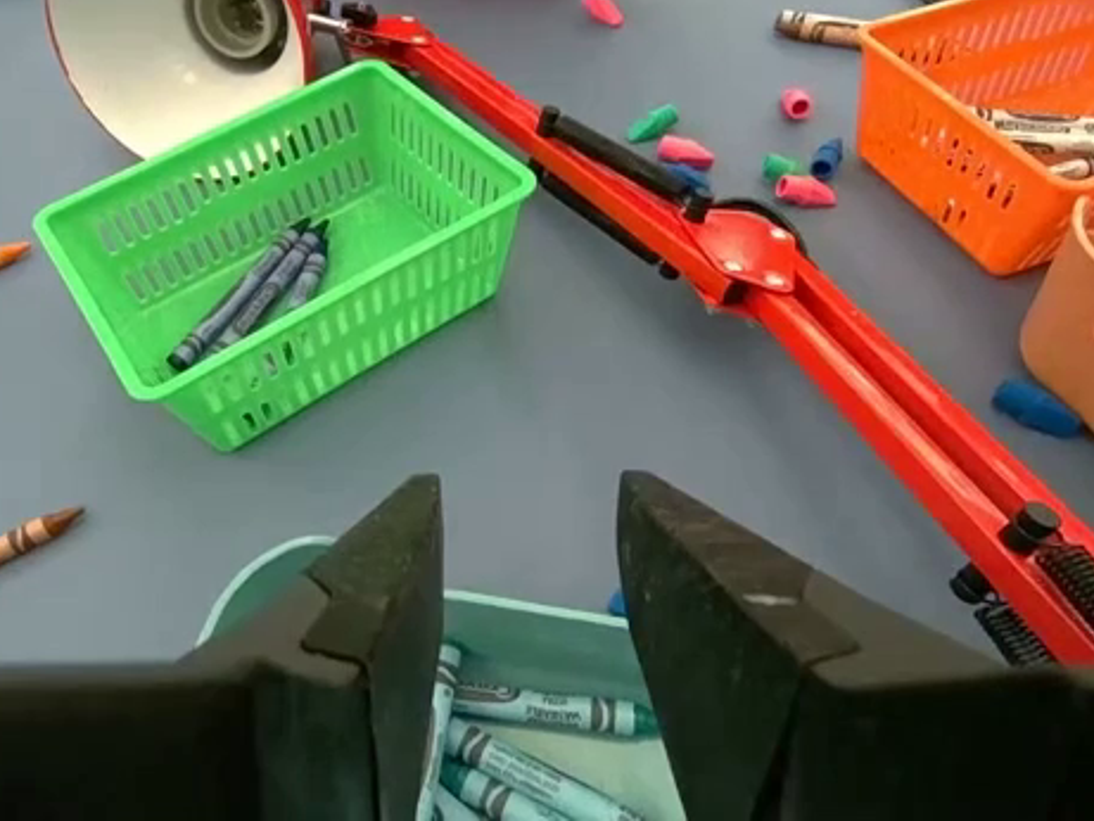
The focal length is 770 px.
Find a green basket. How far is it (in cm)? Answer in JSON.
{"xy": [354, 155], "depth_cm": 34.0}
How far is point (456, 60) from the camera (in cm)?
36.7
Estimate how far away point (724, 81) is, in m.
0.39
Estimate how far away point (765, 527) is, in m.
0.24
